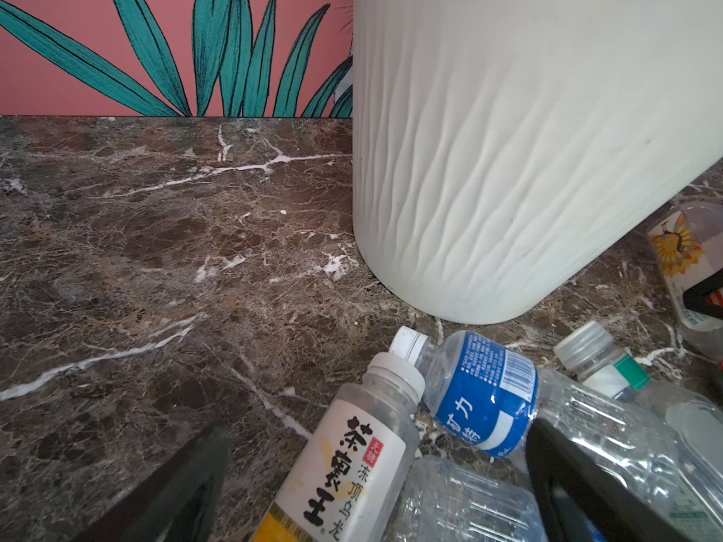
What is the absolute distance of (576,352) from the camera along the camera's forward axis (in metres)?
0.23

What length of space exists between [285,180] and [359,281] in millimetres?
151

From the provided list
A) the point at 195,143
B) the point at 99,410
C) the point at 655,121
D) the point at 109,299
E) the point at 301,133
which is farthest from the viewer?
the point at 301,133

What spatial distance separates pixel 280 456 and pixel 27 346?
0.647 feet

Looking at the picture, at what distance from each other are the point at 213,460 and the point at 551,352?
271 mm

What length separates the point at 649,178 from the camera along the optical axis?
0.432 feet

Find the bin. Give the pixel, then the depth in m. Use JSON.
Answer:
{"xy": [513, 140], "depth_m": 0.129}

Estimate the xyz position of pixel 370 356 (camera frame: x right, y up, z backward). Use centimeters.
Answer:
(0.8, -6.3, -24.7)

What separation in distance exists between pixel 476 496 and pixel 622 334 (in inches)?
9.21

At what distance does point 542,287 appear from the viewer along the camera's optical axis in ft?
0.72

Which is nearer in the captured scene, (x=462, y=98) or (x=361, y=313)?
(x=462, y=98)

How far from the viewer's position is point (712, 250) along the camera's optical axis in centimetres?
27.2

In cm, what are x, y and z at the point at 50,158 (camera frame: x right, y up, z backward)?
(-32.9, 11.2, -33.4)

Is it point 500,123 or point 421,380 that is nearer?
point 500,123

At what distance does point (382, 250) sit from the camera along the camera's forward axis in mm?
251

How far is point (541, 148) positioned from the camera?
127 millimetres

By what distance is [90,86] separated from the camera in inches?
15.18

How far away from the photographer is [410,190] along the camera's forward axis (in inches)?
7.20
